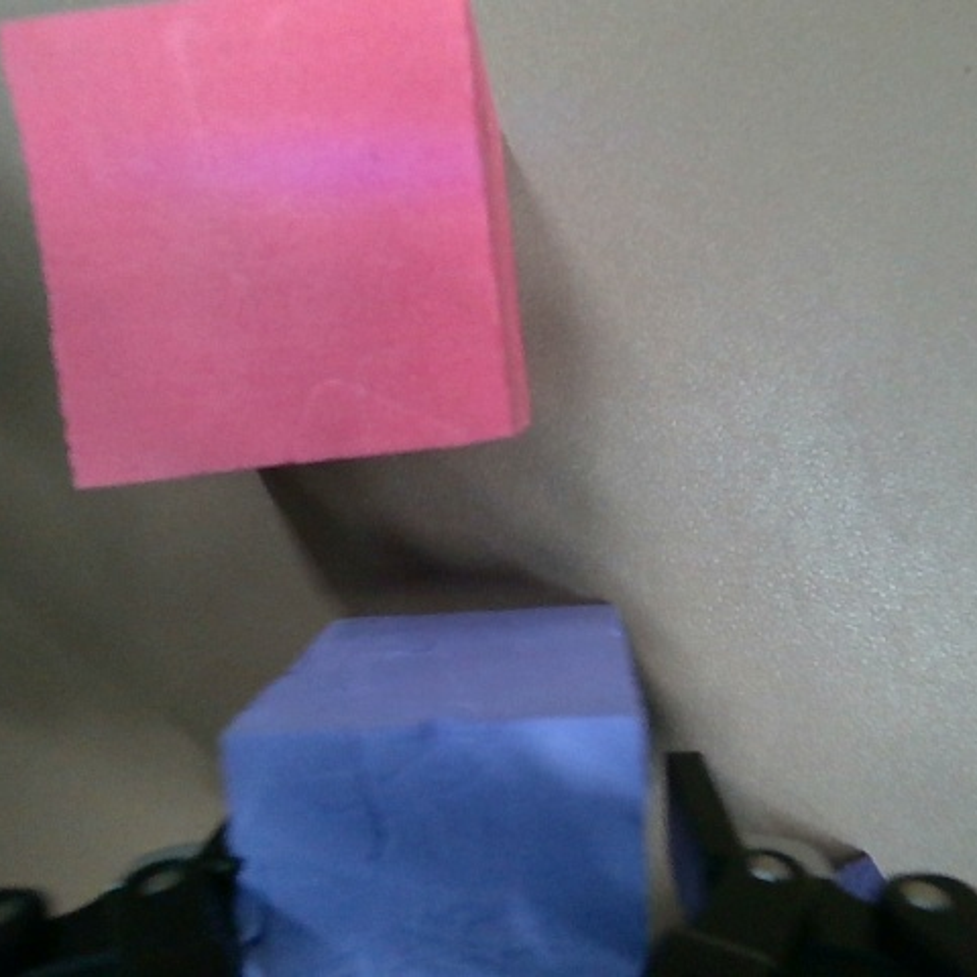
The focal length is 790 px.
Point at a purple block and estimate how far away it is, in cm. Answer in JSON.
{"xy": [438, 782], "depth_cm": 10.6}
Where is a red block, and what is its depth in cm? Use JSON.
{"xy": [271, 202], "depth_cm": 9.8}
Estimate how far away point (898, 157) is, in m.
0.152
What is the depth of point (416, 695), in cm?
11.6
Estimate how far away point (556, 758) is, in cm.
10.5
